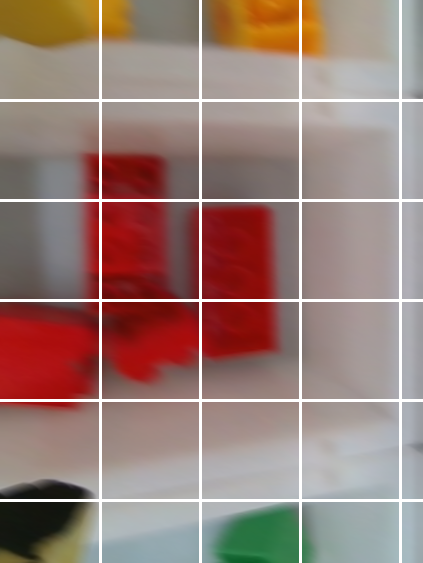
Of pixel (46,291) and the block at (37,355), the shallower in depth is the block at (37,355).
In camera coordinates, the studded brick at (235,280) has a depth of 0.19 m.
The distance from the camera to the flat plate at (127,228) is 0.18 m.
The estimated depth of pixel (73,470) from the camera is 0.14 m.
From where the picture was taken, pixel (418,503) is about 0.16 m away.
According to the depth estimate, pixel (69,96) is 0.12 m from the camera.
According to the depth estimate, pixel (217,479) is 0.14 m from the camera.
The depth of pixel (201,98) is 0.13 m.
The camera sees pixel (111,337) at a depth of 0.18 m.
